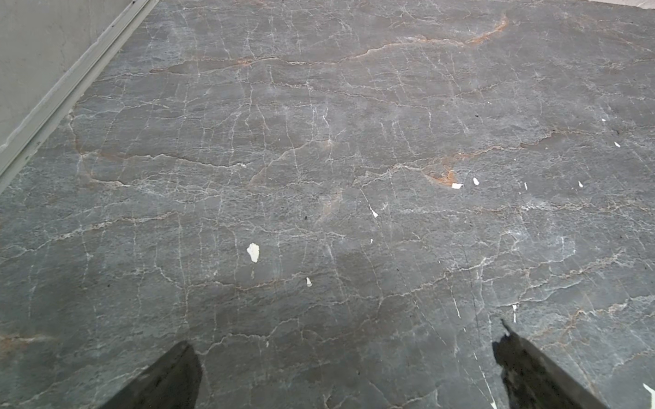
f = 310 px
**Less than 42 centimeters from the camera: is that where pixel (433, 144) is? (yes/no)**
yes

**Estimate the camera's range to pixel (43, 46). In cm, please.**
27 centimeters

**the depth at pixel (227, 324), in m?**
0.15 meters

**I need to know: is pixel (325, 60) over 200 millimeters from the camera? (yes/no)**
yes

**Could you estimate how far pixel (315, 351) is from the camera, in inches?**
6 inches

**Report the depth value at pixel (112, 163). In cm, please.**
20 centimeters

